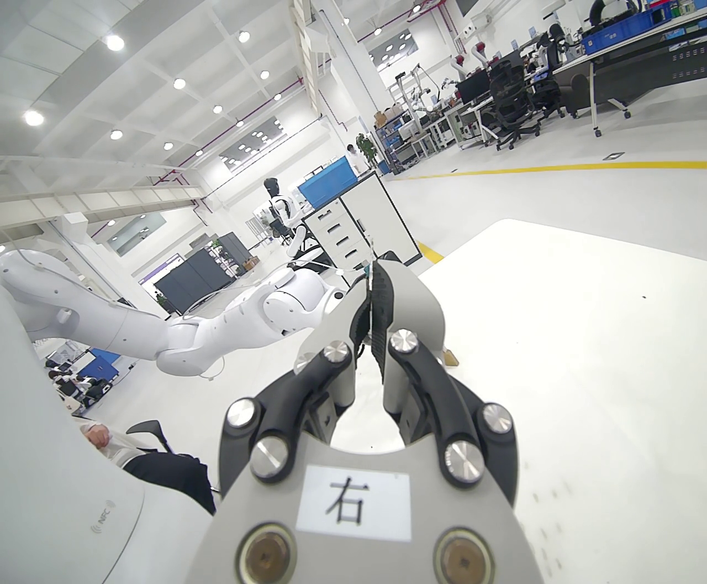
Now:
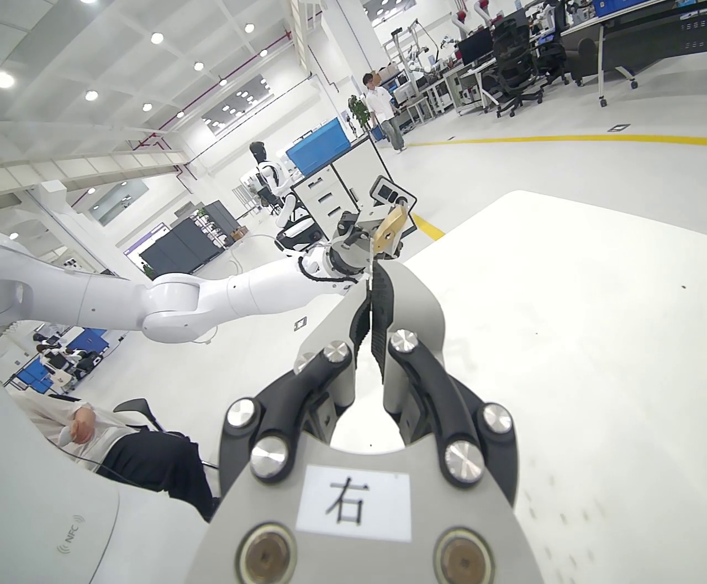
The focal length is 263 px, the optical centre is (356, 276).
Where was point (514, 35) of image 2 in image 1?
[509, 75]
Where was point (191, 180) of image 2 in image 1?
[207, 213]
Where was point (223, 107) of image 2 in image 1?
[240, 146]
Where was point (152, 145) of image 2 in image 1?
[172, 180]
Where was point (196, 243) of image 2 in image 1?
[209, 273]
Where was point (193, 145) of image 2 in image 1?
[210, 181]
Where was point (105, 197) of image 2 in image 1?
[124, 229]
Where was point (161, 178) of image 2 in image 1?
[179, 211]
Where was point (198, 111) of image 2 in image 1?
[216, 150]
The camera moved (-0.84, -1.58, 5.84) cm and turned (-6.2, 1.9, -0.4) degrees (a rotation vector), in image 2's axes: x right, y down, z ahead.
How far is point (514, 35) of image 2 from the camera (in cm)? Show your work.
Same point in image 1: (509, 75)
Lens distortion: too large to triangulate
Depth by eye ≈ 329.9 cm
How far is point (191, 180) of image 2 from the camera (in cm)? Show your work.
Same point in image 1: (207, 213)
Lens distortion: too large to triangulate
Depth by eye ≈ 656.9 cm
